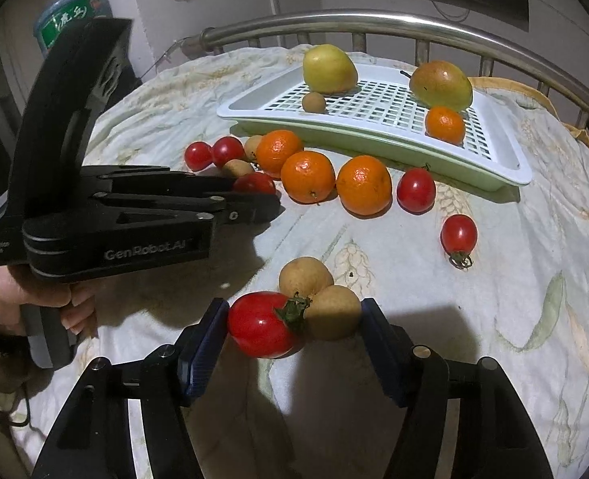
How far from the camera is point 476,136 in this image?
0.205 meters

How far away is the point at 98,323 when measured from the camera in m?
0.125

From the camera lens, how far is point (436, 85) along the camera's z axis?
21.0 centimetres

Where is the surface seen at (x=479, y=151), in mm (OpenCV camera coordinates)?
(186, -87, 186)

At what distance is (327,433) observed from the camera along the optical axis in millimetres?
85

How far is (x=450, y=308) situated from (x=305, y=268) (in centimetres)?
8.4

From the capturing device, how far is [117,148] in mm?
290

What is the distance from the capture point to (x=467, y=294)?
11.5 centimetres

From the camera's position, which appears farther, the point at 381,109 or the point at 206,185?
the point at 381,109

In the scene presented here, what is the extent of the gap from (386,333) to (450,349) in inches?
2.07

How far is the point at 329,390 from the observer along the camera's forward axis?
0.099m

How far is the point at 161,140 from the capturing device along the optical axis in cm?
28.0

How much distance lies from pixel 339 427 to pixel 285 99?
337 millimetres

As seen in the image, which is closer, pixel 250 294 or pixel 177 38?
pixel 250 294

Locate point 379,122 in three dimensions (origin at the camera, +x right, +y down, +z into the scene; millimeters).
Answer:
(88, -120, 225)

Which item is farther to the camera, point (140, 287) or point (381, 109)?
point (381, 109)

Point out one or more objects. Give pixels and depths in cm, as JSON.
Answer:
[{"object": "stemmed tomato", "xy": [262, 324], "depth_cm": 9.6}, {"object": "brown longan", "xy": [334, 318], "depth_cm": 10.2}]

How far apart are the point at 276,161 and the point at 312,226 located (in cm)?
6.0
